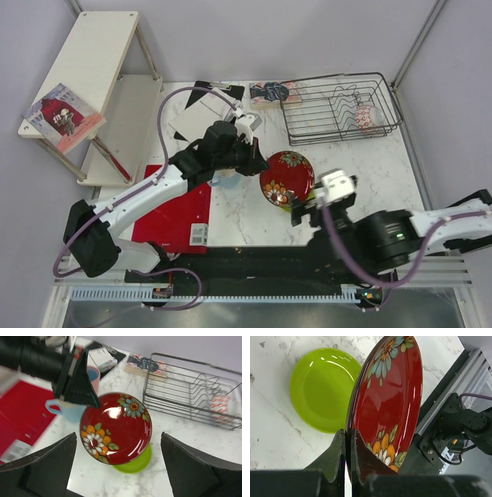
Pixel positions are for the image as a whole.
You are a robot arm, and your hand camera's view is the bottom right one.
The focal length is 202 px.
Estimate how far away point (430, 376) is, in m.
0.499
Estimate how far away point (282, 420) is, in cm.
32.1
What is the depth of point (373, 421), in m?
0.185
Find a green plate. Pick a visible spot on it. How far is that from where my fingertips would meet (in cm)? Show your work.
Where the fingertips would meet: pixel (349, 434), depth ≈ 14.9 cm
Green plate: pixel (321, 387), depth ≈ 35.2 cm
Ahead = object depth − fingertip depth = 35.2 − 14.9 = 20.3 cm
Right of the fingertips ≈ -5.1 cm
Down from the fingertips ≈ -5.6 cm
Straight-line distance = √(ahead² + right² + down²) = √(20.3² + (-5.1)² + (-5.6)²) = 21.7 cm
